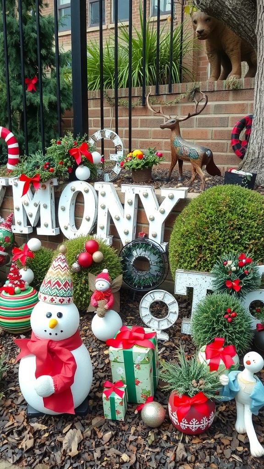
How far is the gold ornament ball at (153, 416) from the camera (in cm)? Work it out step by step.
Edge pixels: (153, 401), (153, 428)
Physical span ≈ 12.9 cm
Span in the image = 428 − 401 = 27 px
Focal length ≈ 360 px
Distance from the camera = focal length × physical span / span in the image = 360 × 12.9 / 27 = 172.0 cm
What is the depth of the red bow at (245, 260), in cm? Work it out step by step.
Edge pixels: (241, 253), (241, 267)
Physical span ≈ 8.6 cm
Span in the image = 267 − 253 = 14 px
Distance from the camera = focal length × physical span / span in the image = 360 × 8.6 / 14 = 221.1 cm
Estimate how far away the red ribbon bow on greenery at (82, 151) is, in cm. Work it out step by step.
Edge pixels: (84, 142), (92, 163)
Physical span ≈ 19.4 cm
Span in the image = √((92 − 84)² + (163 − 142)²) = 22 px
Distance from the camera = focal length × physical span / span in the image = 360 × 19.4 / 22 = 317.5 cm
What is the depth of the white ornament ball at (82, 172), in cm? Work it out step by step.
Edge pixels: (82, 165), (82, 181)
Physical span ≈ 13.8 cm
Span in the image = 181 − 165 = 16 px
Distance from the camera = focal length × physical span / span in the image = 360 × 13.8 / 16 = 310.5 cm
